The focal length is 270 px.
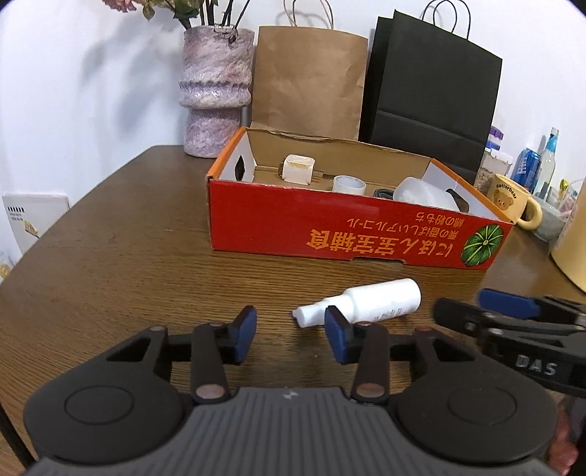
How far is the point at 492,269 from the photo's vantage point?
283mm

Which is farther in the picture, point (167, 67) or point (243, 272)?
point (167, 67)

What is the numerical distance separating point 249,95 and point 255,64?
3.08 inches

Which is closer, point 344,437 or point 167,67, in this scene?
point 344,437

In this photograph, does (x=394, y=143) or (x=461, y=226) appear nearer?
(x=461, y=226)

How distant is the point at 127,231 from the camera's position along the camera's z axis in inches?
9.90

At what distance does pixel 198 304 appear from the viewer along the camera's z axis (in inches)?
7.55

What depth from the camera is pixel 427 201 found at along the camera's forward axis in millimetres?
268

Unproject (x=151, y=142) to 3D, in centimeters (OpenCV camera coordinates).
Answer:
(-32.3, -23.5, 53.9)

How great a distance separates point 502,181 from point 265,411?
1.927 feet

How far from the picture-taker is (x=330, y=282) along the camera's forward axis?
0.755ft

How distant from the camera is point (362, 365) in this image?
0.072 metres

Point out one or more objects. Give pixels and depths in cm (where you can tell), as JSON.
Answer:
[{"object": "brown paper bag", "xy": [308, 77], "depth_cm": 42.1}, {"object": "red cardboard box", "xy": [359, 234], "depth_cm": 23.7}, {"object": "black bag", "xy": [432, 95], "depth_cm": 38.8}, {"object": "cream flask", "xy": [571, 253]}, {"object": "white spray bottle", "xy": [377, 302], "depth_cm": 18.2}, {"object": "purple vase", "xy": [216, 88], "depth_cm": 37.8}]

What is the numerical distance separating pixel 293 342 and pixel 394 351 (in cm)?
9.4

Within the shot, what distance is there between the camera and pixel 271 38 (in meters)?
0.396

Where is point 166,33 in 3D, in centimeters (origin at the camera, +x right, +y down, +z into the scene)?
(-26.2, -44.3, 40.1)

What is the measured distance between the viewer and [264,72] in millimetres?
430

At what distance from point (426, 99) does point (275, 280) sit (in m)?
0.418
